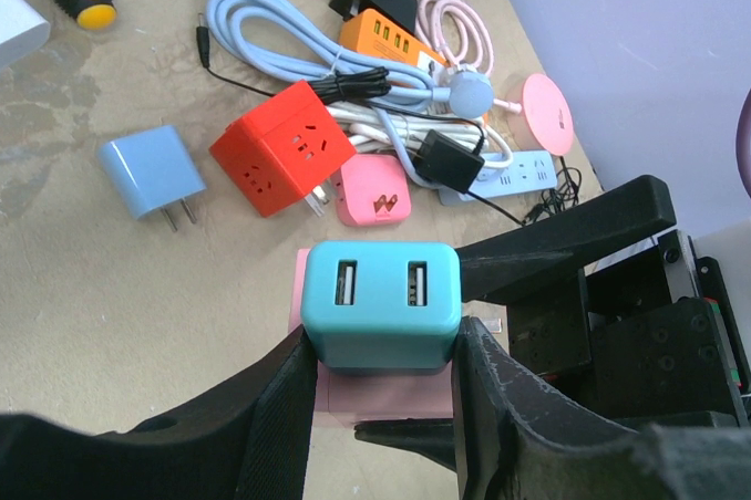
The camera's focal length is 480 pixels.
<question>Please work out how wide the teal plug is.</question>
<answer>~4.0cm</answer>
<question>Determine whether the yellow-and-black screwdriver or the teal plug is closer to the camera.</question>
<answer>the teal plug</answer>
